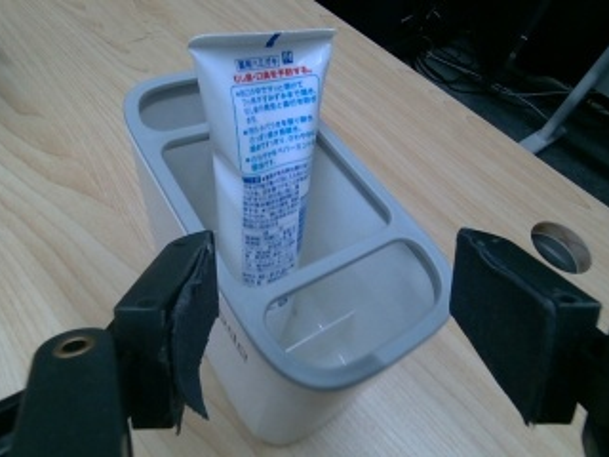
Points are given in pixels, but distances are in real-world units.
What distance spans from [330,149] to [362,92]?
0.25 meters

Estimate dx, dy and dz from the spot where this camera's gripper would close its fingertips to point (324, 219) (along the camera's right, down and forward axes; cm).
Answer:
(0.2, -1.1, 8.8)

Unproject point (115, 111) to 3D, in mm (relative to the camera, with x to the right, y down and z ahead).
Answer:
(-149, -92, 323)

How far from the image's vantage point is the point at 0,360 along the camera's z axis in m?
0.20

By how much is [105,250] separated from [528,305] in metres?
0.24

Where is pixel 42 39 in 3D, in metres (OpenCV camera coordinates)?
(-0.230, -0.167, 0.360)

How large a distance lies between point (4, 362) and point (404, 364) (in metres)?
0.21

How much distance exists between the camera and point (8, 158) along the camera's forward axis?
27.8 cm

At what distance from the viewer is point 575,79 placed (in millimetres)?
1686

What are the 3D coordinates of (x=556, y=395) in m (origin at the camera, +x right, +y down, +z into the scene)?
(0.043, 0.028, 0.070)

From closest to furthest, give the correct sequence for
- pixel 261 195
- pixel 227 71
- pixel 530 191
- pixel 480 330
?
pixel 480 330
pixel 227 71
pixel 261 195
pixel 530 191

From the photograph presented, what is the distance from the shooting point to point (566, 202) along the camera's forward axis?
35.9 cm

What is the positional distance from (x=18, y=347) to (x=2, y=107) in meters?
0.19

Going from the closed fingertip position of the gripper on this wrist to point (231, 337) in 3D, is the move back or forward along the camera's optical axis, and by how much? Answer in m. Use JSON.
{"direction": "forward", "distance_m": 0.027}

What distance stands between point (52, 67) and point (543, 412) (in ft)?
1.32

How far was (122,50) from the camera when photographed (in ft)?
1.22

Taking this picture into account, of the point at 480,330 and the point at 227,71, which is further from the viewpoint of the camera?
the point at 227,71

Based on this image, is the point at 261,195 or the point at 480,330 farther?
the point at 261,195

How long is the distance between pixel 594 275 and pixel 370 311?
223mm

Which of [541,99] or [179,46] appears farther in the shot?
[541,99]

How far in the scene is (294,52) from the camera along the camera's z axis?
0.14 m

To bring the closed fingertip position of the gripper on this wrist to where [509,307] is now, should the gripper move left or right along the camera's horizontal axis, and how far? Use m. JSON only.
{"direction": "right", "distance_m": 0.030}

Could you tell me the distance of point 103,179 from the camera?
0.28 metres

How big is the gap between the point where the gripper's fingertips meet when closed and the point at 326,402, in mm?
52

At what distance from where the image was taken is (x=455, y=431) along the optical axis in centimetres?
22.6

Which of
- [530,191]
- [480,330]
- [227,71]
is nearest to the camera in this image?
[480,330]

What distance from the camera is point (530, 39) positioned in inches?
66.63
